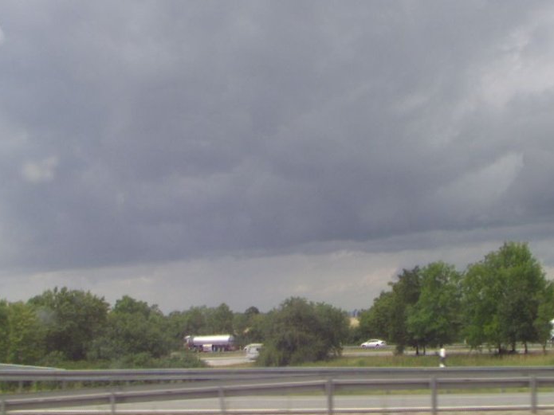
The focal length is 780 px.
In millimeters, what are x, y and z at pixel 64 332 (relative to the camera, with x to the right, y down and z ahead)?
(-21548, 12106, 77571)

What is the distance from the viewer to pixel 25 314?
245 ft

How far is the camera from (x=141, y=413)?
47.9ft

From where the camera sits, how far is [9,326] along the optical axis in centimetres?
7567

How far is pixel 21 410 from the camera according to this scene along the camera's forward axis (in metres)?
13.7

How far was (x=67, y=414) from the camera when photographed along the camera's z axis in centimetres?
1426

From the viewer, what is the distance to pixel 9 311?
77.2 m

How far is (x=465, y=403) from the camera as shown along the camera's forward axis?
18.7 m

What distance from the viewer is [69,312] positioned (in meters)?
78.0

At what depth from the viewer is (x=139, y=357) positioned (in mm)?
70025
